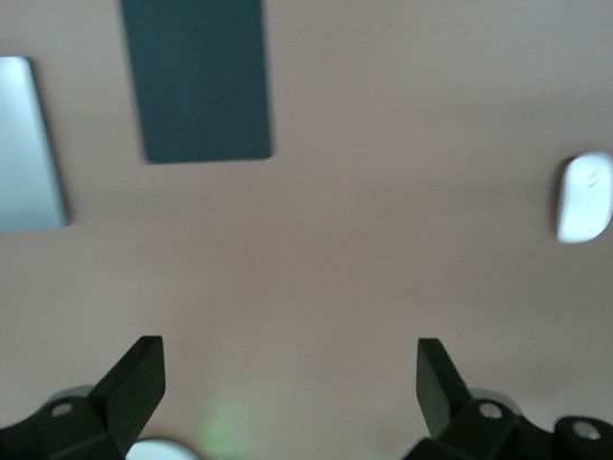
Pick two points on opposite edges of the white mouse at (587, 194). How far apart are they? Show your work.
True size ≈ 11.3 cm
Edges: (584, 241), (591, 153)
Apparent size = sqrt((591 - 584)^2 + (241 - 153)^2) = 88 px
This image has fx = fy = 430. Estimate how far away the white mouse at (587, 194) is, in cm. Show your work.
Depth = focal length * true size / apparent size = 430 * 11.3 / 88 = 55.2 cm
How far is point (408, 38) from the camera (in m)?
0.492
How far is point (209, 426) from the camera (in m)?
0.667
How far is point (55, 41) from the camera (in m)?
0.493
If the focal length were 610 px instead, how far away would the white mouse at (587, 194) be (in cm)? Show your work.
Depth = focal length * true size / apparent size = 610 * 11.3 / 88 = 78.3 cm
